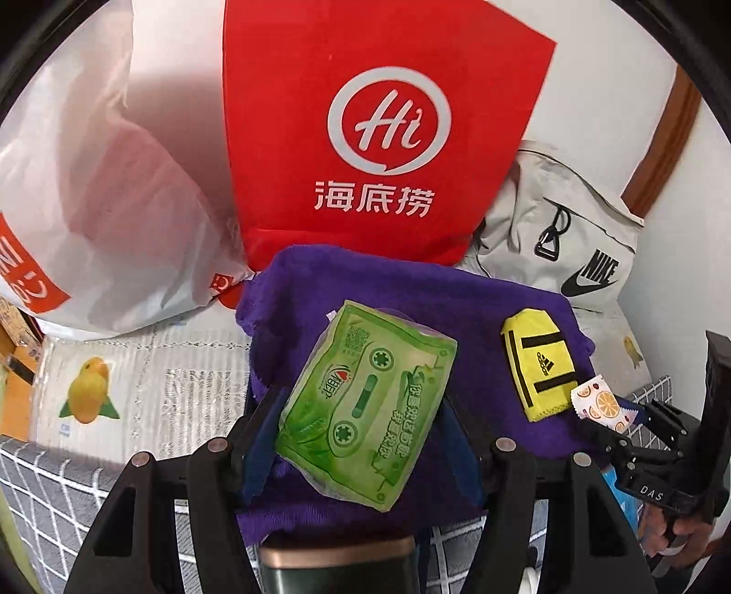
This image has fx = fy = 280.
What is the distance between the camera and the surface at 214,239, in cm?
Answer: 22.1 cm.
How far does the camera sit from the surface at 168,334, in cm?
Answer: 20.8 cm.
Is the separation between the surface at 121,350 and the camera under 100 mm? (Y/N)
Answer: N.
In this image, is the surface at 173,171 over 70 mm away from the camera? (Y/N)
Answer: Y.
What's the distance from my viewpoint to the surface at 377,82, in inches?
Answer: 5.1 in.
